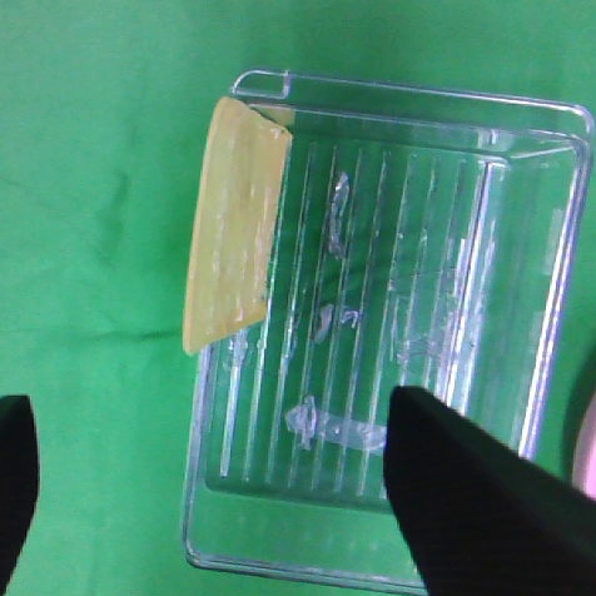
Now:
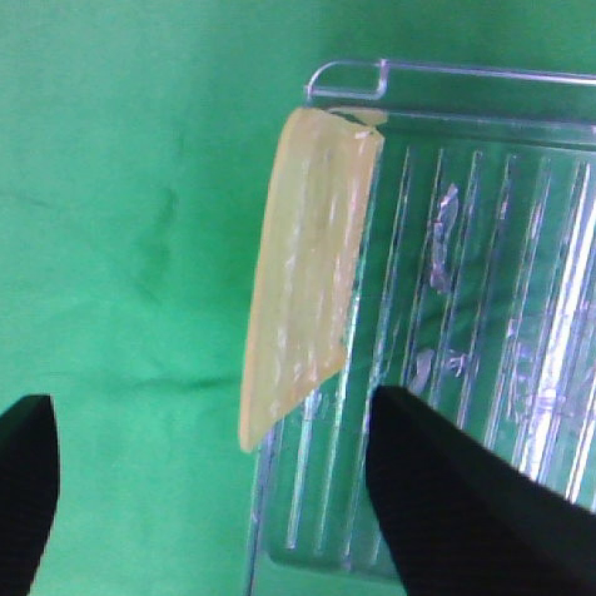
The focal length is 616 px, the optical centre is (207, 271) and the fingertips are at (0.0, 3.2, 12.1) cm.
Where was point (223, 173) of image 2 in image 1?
[167, 161]
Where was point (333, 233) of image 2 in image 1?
[254, 204]
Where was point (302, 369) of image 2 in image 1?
[231, 310]
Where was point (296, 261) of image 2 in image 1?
[225, 218]
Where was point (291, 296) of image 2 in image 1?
[222, 246]
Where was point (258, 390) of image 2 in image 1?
[197, 315]
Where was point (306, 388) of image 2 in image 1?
[234, 326]
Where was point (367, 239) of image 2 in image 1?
[281, 216]
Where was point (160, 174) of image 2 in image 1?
[116, 161]
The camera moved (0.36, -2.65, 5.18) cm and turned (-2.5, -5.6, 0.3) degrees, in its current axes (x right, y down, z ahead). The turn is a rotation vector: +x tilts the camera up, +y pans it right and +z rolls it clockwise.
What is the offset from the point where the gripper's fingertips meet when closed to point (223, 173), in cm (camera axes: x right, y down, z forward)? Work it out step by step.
Match in image 1: (167, 161)
Lens distortion: small
With the camera's turn undone = (167, 161) rotated by (2.5, 5.6, -0.3) degrees = (227, 133)
Disparity in y = 133 − 173 = -40 px
Pixels from centre = 133 − 271 = -138 px
Depth = (focal length × move down − pixels from centre × move ahead) ÷ disparity = (616 × (-2.65) − (-138) × 5.18) ÷ (-40) = (-1632.4 − (-714.84)) ÷ (-40) = -917.56 ÷ (-40) = 22.9 cm
Right of the camera = (x − centre x) × depth ÷ focal length = (223 − 207) × 22.9 ÷ 616 = 0.6 cm
Down from the camera = (y − centre y) × depth ÷ focal length = (173 − 271) × 22.9 ÷ 616 = -3.6 cm
Offset = (right, down, depth) − fingertips = (0.6, -3.6, 22.9) − (0.0, 3.2, 12.1) = (0.6, -6.8, 10.8) cm
Between the fingers? no
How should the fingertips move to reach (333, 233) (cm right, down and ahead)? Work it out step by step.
Match in image 1: (254, 204)
Lens distortion: small
With the camera's turn undone = (254, 204) rotated by (2.5, 5.6, -0.3) degrees = (315, 175)
Disparity in y = 175 − 233 = -58 px
Pixels from centre = 175 − 271 = -96 px
Depth = (focal length × move down − pixels from centre × move ahead) ÷ disparity = (616 × (-2.65) − (-96) × 5.18) ÷ (-58) = (-1632.4 − (-497.28)) ÷ (-58) = -1135.12 ÷ (-58) = 19.6 cm
Right of the camera = (x − centre x) × depth ÷ focal length = (333 − 207) × 19.6 ÷ 616 = 4.0 cm
Down from the camera = (y − centre y) × depth ÷ focal length = (233 − 271) × 19.6 ÷ 616 = -1.2 cm
Offset = (right, down, depth) − fingertips = (4.0, -1.2, 19.6) − (0.0, 3.2, 12.1) = (4.0, -4.4, 7.5) cm
Between the fingers? no
